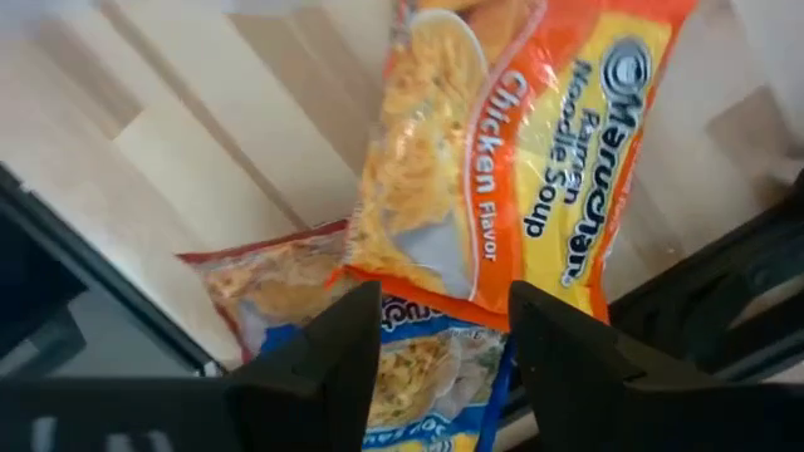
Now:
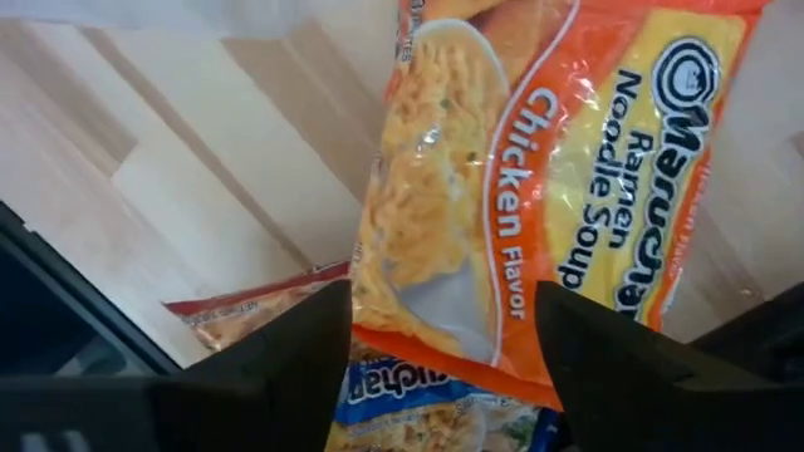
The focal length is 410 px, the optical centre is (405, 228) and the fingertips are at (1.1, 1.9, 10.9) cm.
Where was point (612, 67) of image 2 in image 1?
[570, 57]
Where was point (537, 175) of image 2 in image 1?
[508, 143]
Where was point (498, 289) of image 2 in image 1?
[475, 236]
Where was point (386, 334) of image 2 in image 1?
[381, 276]
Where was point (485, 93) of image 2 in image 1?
[469, 74]
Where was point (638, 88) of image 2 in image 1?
[589, 75]
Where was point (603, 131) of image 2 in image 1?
[562, 109]
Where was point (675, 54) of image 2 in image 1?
[619, 50]
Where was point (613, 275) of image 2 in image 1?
[567, 226]
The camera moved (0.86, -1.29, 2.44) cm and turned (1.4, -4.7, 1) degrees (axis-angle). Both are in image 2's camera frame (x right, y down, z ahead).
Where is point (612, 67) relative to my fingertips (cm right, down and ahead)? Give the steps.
In image 1: (570, 57)
Lens distortion: small, but the point shifts too little to triangulate reliably
Depth by eye ≈ 11.6 cm
Right of the camera = (x − centre x) × depth ÷ focal length = (612 − 405) × 11.6 ÷ 410 = 5.9 cm
Down from the camera = (y − centre y) × depth ÷ focal length = (67 − 228) × 11.6 ÷ 410 = -4.6 cm
Offset = (right, down, depth) − fingertips = (5.9, -4.6, 11.6) − (1.1, 1.9, 10.9) = (4.8, -6.5, 0.7) cm
Between the fingers? no
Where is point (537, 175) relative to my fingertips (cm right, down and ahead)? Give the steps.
In image 1: (508, 143)
Lens distortion: small
Corrected for the turn = (508, 143) rotated by (-1.4, 4.7, -1) degrees = (543, 149)
Shift in y = 149 − 175 = -26 px
Pixels from centre = 149 − 228 = -79 px
Depth = (focal length × move down − pixels from centre × move ahead) ÷ shift = (410 × (-1.29) − (-79) × 2.44) ÷ (-26) = (-528.9 − (-192.76)) ÷ (-26) = -336.14 ÷ (-26) = 12.9 cm
Right of the camera = (x − centre x) × depth ÷ focal length = (537 − 405) × 12.9 ÷ 410 = 4.2 cm
Down from the camera = (y − centre y) × depth ÷ focal length = (175 − 228) × 12.9 ÷ 410 = -1.7 cm
Offset = (right, down, depth) − fingertips = (4.2, -1.7, 12.9) − (1.1, 1.9, 10.9) = (3.1, -3.6, 2.0) cm
Between the fingers? no
